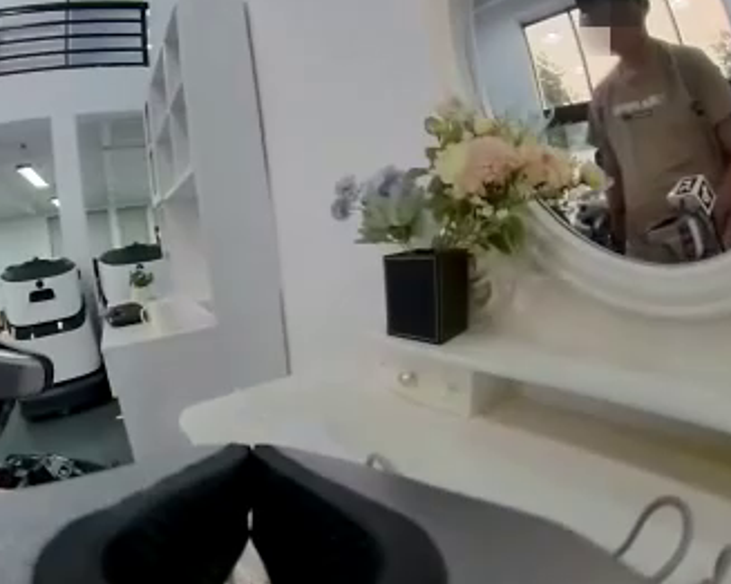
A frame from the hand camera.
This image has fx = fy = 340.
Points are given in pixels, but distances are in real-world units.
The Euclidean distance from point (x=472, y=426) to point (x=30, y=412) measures 8.7 ft.
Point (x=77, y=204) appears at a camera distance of 7.0 ft.
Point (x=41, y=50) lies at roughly 5.6 ft from the camera.
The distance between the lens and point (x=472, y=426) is 1.5 ft.
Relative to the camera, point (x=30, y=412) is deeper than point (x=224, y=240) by 1.5 ft.
